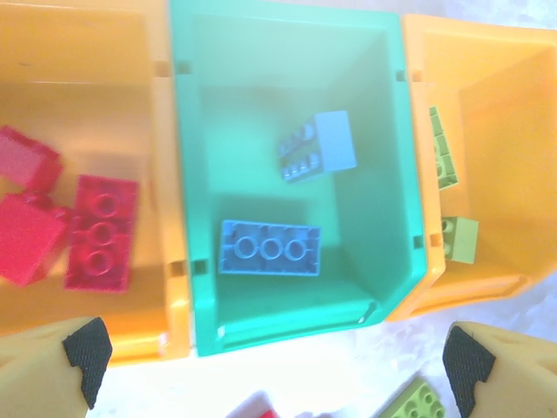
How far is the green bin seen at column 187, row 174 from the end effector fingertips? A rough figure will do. The fingertips are 8 cm from the green bin seen at column 187, row 174.
